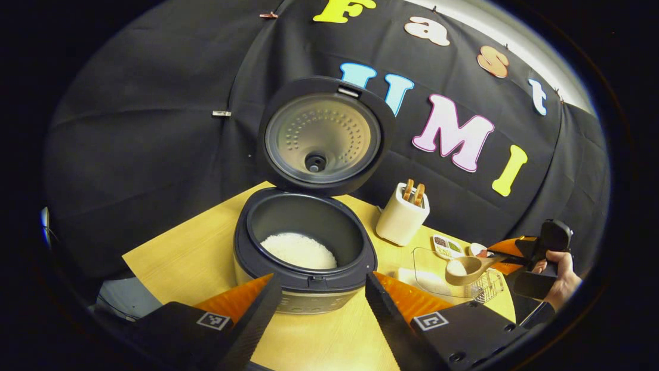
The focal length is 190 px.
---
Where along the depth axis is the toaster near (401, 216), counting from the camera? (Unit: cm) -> About 53.2 centimetres from the camera.
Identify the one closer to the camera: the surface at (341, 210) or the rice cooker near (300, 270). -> the rice cooker near (300, 270)
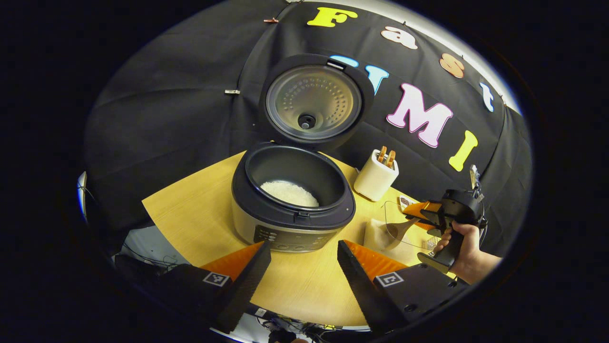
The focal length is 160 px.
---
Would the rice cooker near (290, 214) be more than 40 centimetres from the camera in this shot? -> No
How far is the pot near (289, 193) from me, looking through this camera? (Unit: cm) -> About 36.9 centimetres from the camera.
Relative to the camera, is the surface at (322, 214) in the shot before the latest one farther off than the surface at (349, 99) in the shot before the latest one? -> Yes
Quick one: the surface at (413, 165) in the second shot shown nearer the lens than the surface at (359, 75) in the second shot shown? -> No
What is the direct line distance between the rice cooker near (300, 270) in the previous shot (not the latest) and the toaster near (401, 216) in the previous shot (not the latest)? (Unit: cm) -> Just about 41.0 centimetres.
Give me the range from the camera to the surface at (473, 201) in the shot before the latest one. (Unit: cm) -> The camera is 69.9 centimetres from the surface at (473, 201) in the shot before the latest one.
